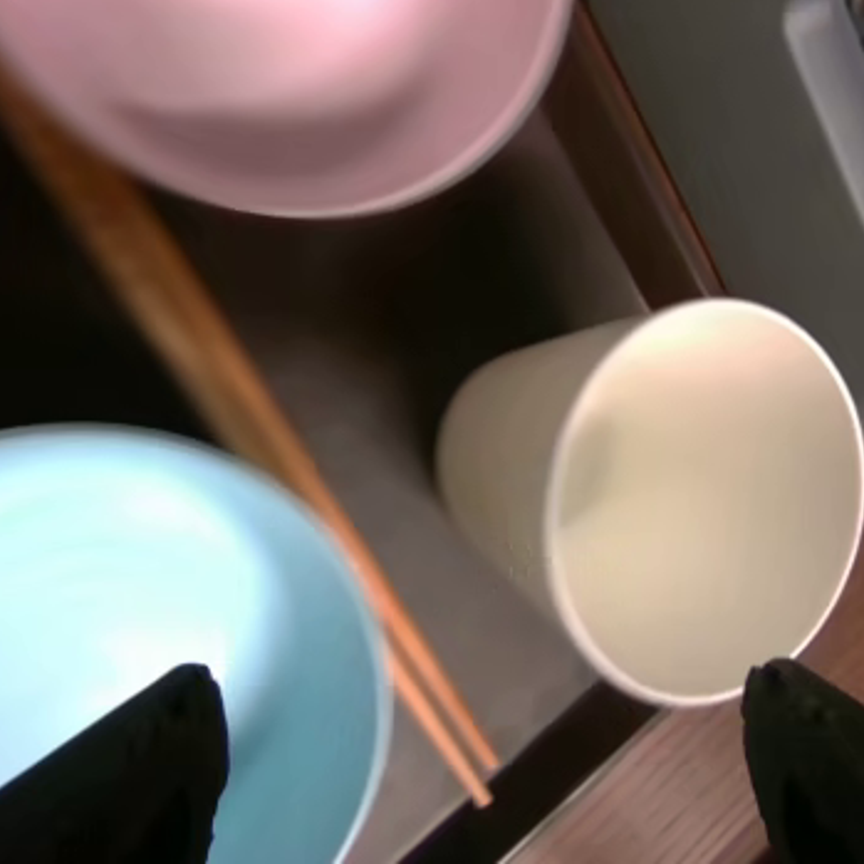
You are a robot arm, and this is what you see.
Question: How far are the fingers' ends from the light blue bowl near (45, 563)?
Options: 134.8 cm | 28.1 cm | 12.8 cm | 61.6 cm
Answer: 12.8 cm

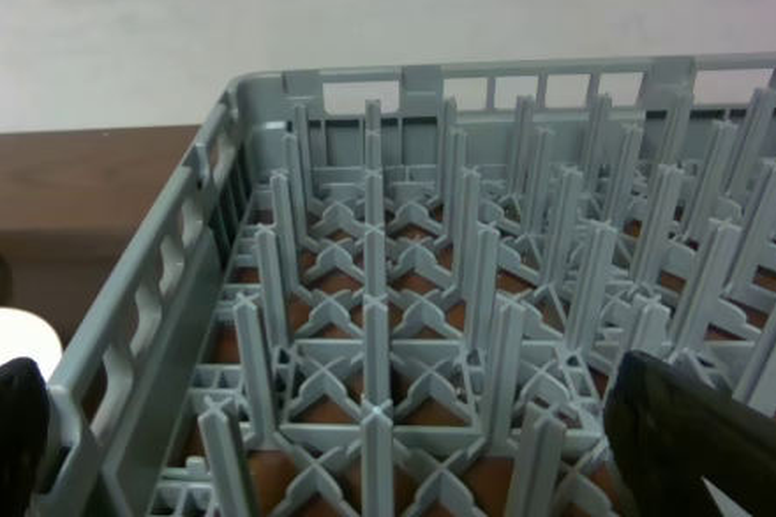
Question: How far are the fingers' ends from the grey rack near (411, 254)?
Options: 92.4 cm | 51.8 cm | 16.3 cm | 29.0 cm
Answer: 29.0 cm

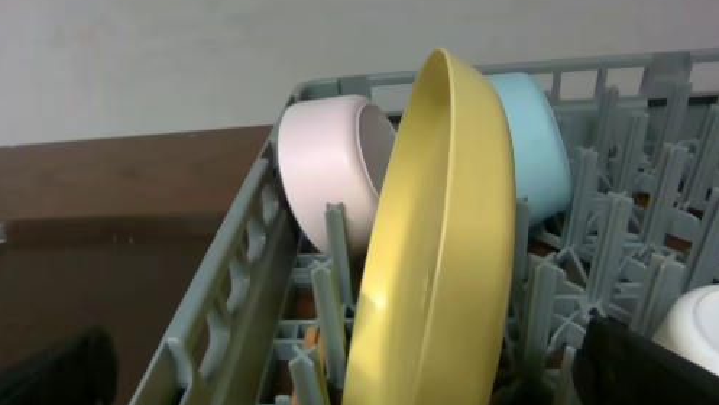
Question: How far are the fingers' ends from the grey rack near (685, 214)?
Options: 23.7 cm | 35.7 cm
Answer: 35.7 cm

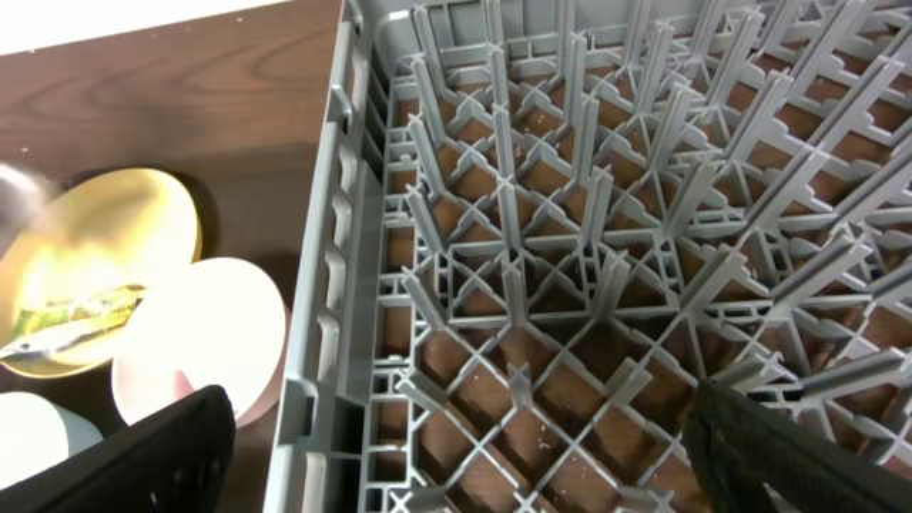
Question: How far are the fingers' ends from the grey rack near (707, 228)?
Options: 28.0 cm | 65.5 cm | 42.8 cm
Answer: 28.0 cm

